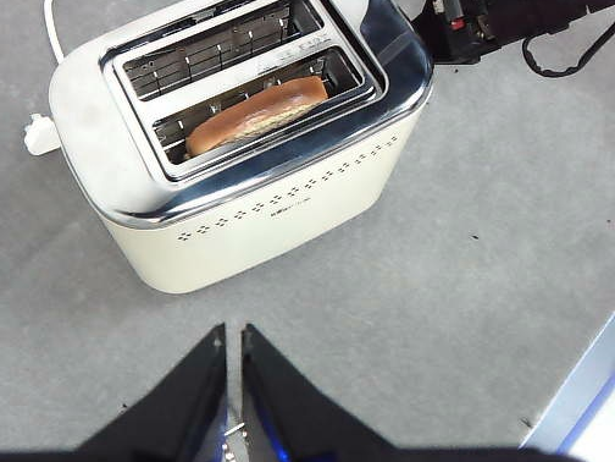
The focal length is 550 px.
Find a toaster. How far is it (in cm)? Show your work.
Location: (237, 218)
Edges: (70, 167), (395, 4)
Apparent span = √((395 − 70)² + (167 − 4)²) = 364 px
True span ≈ 25.2 cm
Depth = focal length × true span ÷ apparent span = 550 × 25.2 ÷ 364 = 38.1 cm
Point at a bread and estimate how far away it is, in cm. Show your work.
Location: (260, 116)
Edges: (186, 146), (323, 85)
Apparent span = √((323 − 186)² + (146 − 85)²) = 150 px
True span ≈ 10.0 cm
Depth = focal length × true span ÷ apparent span = 550 × 10.0 ÷ 150 = 36.7 cm
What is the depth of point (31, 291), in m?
0.508
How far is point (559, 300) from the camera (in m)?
0.488
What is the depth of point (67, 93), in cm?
36.8
